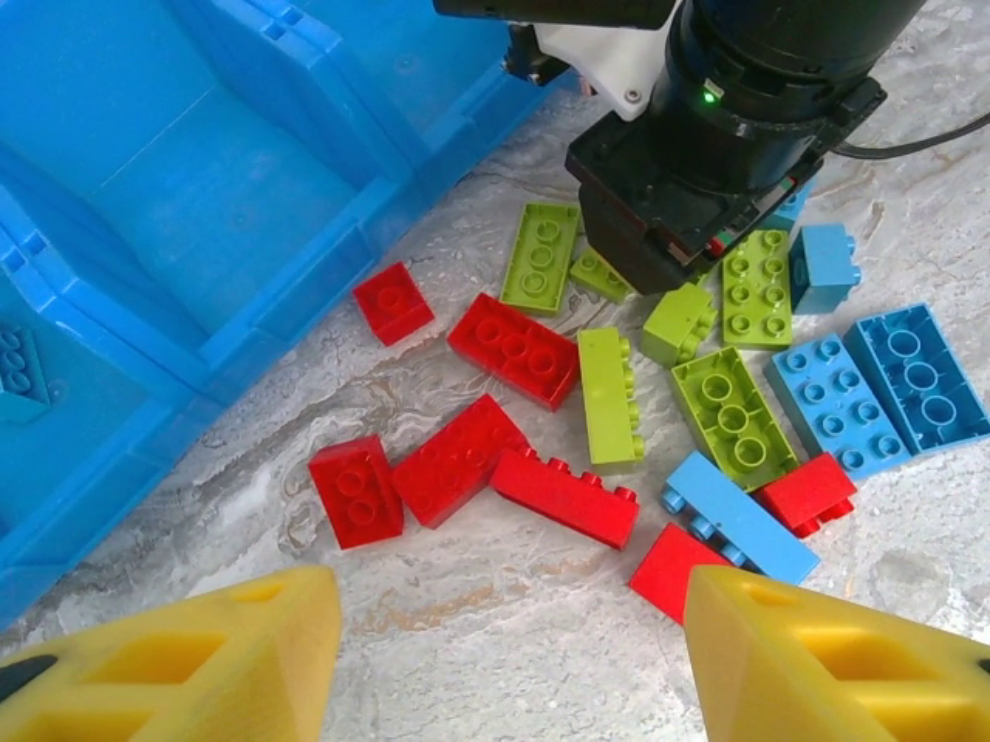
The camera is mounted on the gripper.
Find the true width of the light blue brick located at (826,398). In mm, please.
37mm.
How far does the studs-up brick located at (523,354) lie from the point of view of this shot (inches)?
11.7in.
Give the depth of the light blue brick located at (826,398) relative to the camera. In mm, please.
265mm.
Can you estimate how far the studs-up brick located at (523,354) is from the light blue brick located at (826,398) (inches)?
5.4in.
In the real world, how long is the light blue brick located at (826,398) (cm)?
6.2cm.
